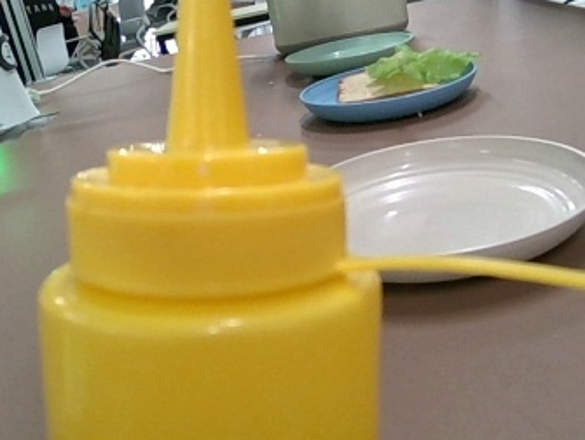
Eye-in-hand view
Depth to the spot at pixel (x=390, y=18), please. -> 1197 mm or so.
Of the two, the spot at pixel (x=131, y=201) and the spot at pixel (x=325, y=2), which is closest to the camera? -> I'd say the spot at pixel (x=131, y=201).
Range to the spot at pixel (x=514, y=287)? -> About 345 mm.
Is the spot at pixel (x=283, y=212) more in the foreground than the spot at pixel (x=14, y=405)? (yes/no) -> Yes
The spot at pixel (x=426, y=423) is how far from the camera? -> The spot at pixel (x=426, y=423) sits about 264 mm away.
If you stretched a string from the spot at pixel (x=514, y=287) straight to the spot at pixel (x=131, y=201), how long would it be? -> It comes to 294 mm.
